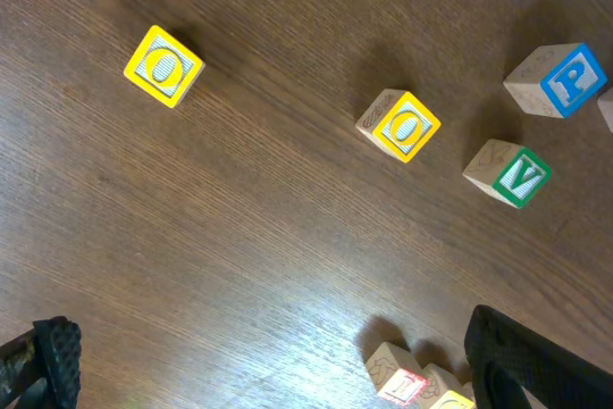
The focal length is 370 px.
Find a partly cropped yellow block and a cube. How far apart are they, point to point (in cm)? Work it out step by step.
Partly cropped yellow block: at (164, 68), depth ≈ 18.9 cm
Cube: at (557, 78), depth ≈ 20.8 cm
Gap across the image ≈ 22.0 cm
Depth gap = 20.8 − 18.9 = 1.9 cm
Straight-line distance = √(gap across the image² + depth gap²) = √(22.0² + 1.9²) = 22.1 cm
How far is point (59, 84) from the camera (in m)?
0.22
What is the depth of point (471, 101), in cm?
24.0
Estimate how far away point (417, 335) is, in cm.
30.1
